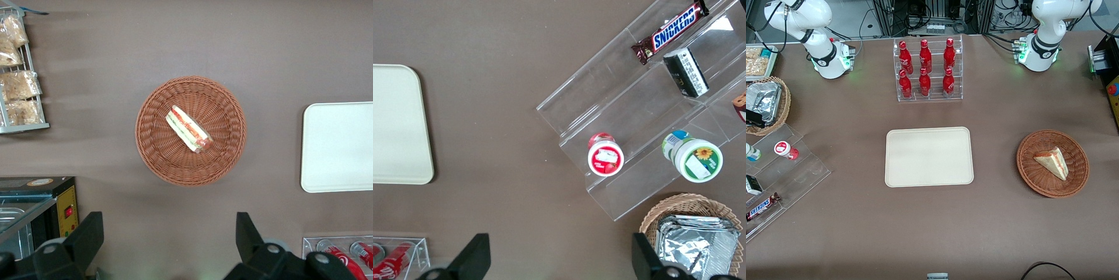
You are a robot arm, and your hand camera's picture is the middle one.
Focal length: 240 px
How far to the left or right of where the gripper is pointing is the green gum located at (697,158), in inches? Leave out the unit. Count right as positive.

6.2

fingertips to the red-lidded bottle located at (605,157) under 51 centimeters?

yes

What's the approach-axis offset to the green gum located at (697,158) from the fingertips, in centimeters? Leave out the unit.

15.0

